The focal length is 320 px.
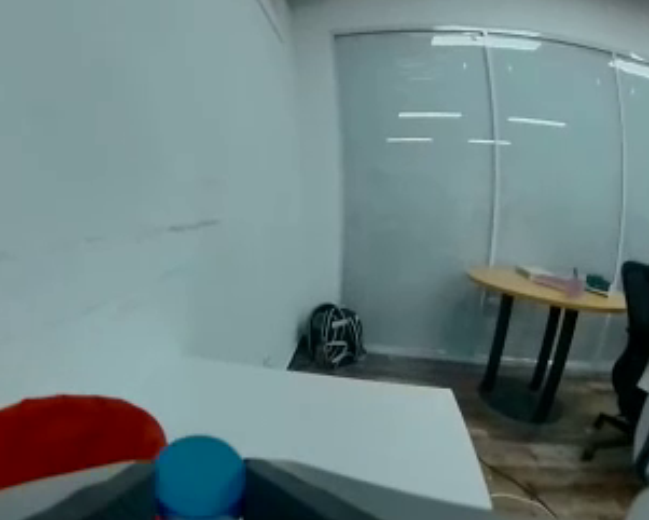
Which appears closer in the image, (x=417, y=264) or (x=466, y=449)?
(x=466, y=449)

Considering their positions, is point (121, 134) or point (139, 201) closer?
point (121, 134)

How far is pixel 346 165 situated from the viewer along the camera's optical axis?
2.413 m

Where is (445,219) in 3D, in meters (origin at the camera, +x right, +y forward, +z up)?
(0.845, 2.404, 0.288)

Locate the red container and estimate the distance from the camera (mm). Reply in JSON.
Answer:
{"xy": [33, 443], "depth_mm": 170}

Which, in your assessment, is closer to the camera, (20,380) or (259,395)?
(20,380)

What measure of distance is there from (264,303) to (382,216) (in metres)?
1.339

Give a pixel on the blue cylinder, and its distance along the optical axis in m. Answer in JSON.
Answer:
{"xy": [201, 488], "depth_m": 0.078}

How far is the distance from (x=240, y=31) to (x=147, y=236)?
40.21 inches

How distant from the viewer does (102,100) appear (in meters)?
0.427

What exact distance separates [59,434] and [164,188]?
54.0 cm

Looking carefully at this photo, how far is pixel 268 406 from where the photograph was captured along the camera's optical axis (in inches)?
20.98

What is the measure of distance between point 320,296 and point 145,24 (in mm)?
2117

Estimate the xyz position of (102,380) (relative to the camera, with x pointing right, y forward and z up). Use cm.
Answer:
(-34.8, 41.4, -19.6)

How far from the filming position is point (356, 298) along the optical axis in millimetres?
2554

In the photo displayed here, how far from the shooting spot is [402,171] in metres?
2.386

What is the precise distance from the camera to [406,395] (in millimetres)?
616

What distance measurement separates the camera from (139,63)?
52.5 cm

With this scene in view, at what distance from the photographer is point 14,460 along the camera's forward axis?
0.494 ft
